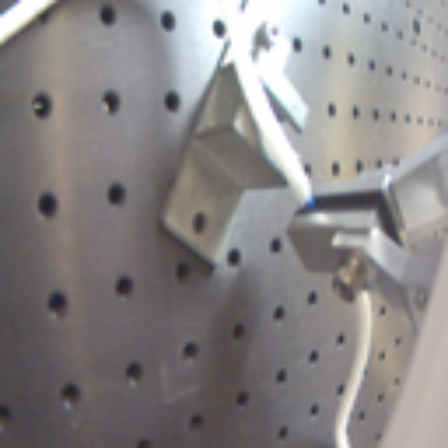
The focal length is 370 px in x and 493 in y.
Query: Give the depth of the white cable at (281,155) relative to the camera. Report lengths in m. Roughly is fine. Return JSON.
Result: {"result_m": 0.12}
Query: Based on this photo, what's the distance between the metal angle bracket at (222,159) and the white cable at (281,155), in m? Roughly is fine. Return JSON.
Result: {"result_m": 0.03}
